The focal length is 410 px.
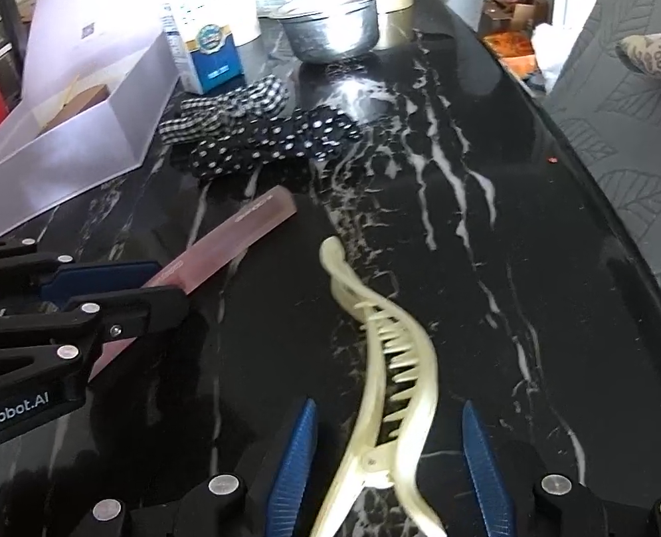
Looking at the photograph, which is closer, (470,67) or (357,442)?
(357,442)

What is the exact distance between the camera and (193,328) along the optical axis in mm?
167

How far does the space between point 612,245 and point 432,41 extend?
0.273 m

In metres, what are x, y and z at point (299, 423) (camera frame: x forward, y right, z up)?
(0.100, -0.009, -0.040)

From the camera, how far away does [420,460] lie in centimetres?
11.5

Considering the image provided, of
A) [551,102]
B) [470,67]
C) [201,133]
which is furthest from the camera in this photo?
[551,102]

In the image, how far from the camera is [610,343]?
12.4 centimetres

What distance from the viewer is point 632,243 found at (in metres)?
0.153

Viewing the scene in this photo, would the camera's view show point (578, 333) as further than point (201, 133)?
No

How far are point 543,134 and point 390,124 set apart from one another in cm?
9.3

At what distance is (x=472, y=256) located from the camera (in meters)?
0.163

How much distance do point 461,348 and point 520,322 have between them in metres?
0.025

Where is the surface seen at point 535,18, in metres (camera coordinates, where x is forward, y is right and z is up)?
(1.653, 1.001, 1.342)

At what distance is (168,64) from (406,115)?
0.866 ft

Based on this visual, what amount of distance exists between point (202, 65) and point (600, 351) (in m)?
0.354

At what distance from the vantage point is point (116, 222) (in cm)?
23.4

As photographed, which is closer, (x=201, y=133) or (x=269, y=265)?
(x=269, y=265)

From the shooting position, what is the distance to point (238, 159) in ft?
0.727

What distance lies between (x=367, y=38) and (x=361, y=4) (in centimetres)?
3.2

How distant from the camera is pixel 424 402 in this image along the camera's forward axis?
0.115m

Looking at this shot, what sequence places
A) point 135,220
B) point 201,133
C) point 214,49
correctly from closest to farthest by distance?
point 135,220 → point 201,133 → point 214,49

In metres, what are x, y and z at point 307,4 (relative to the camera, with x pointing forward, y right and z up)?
(0.324, -0.030, 0.245)

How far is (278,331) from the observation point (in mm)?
158
